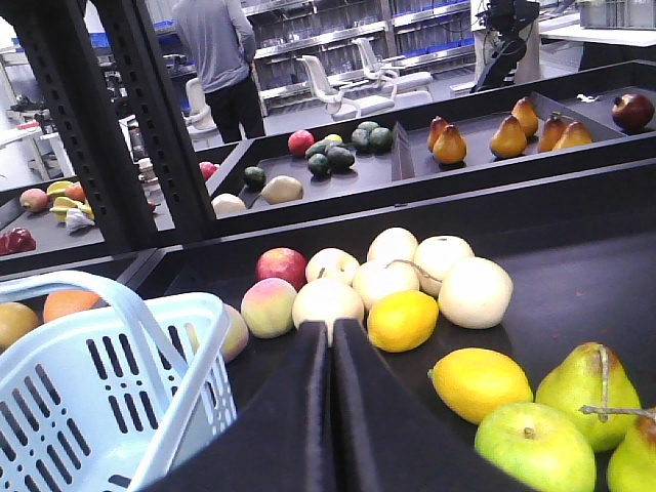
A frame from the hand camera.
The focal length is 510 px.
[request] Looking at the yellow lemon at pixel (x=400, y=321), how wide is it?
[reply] Something like 7.5 centimetres.
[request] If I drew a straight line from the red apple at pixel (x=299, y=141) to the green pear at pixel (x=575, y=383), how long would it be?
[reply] ~120.7 centimetres
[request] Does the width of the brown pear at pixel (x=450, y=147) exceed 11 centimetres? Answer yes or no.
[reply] no
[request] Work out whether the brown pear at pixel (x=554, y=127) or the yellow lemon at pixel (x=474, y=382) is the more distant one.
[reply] The brown pear is further away.
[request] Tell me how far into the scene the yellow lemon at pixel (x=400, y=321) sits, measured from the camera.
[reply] It's 55.4 centimetres away.
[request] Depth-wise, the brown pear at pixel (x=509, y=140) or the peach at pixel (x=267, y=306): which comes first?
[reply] the peach
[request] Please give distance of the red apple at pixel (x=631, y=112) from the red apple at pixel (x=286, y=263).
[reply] Just about 82.4 centimetres.
